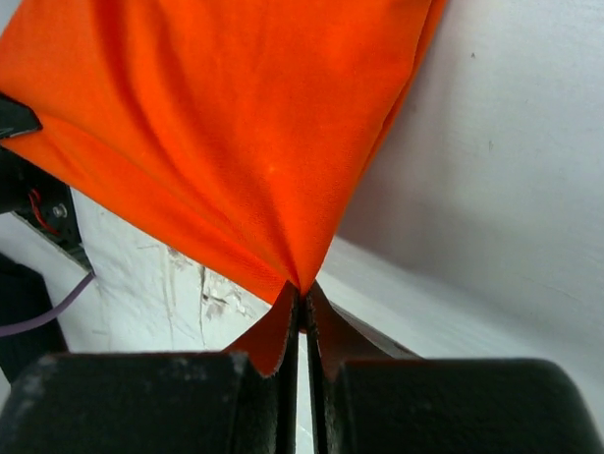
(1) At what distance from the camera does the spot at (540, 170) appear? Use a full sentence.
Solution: The photo places the spot at (540, 170) at a depth of 13.2 centimeters.
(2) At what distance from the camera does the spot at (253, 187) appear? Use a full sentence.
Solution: The photo places the spot at (253, 187) at a depth of 14.8 centimeters.
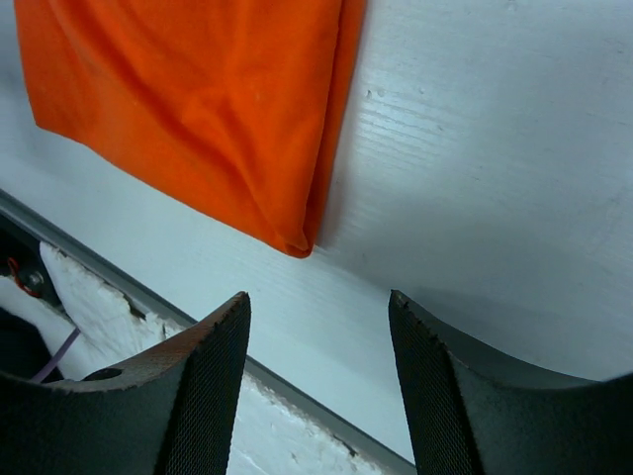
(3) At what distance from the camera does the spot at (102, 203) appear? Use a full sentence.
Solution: The photo places the spot at (102, 203) at a depth of 26.6 centimeters.
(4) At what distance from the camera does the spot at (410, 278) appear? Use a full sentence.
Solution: The photo places the spot at (410, 278) at a depth of 15.0 centimeters.
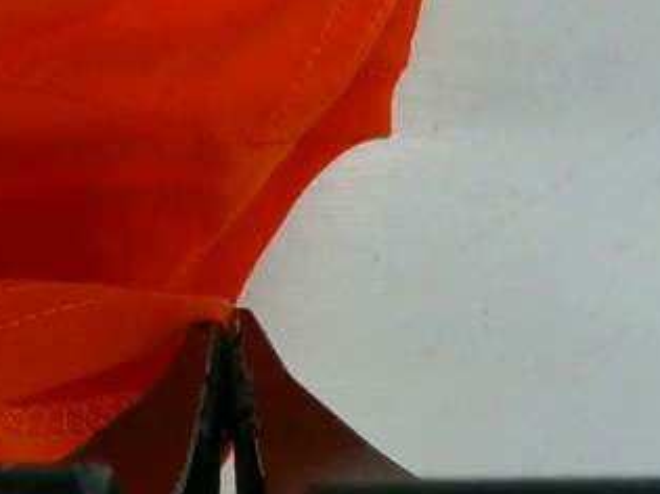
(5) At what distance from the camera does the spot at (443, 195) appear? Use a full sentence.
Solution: The photo places the spot at (443, 195) at a depth of 24.6 centimeters.
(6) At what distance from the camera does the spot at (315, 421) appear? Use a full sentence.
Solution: The photo places the spot at (315, 421) at a depth of 9.5 centimeters.
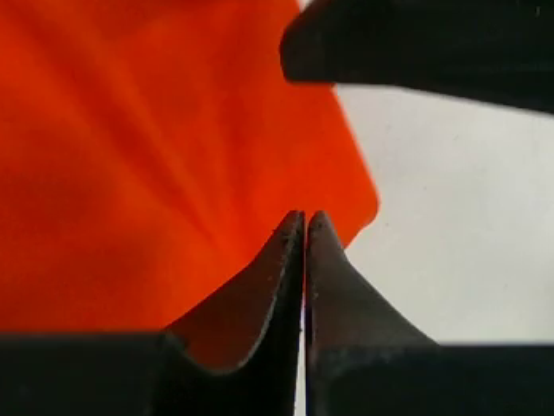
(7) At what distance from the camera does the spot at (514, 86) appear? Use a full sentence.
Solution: The photo places the spot at (514, 86) at a depth of 13.5 centimeters.
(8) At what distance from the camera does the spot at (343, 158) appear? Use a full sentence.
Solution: The photo places the spot at (343, 158) at a depth of 26.1 centimeters.
